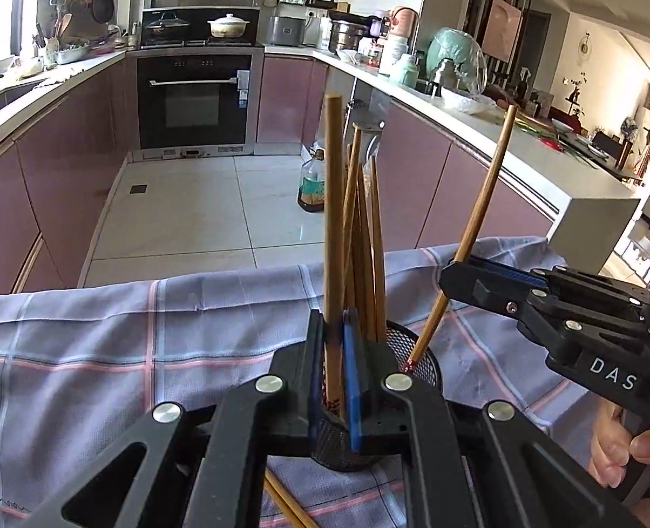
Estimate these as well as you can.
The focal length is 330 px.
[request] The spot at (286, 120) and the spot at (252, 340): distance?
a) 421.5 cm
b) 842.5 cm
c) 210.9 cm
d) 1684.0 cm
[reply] c) 210.9 cm
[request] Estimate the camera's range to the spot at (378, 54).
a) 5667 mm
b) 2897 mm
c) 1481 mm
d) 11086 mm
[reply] c) 1481 mm
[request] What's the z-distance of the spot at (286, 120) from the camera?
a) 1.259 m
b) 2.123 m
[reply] b) 2.123 m
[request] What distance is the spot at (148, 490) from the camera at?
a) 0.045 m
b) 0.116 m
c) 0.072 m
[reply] a) 0.045 m
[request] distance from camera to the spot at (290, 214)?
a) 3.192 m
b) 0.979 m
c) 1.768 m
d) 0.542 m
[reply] c) 1.768 m
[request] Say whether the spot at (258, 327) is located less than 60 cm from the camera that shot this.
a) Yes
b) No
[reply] a) Yes
